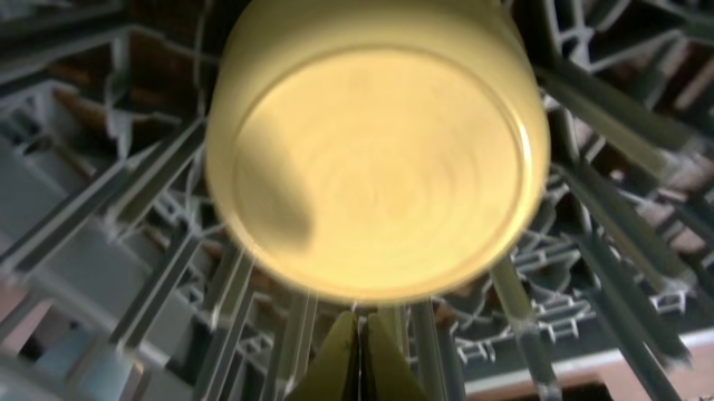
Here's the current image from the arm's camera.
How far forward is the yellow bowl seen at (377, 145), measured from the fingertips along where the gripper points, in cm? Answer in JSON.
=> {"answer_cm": 1.9}
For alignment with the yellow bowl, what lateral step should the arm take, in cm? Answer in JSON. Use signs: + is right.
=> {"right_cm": 0.6}
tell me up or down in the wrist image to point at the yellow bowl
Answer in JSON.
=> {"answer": "up"}
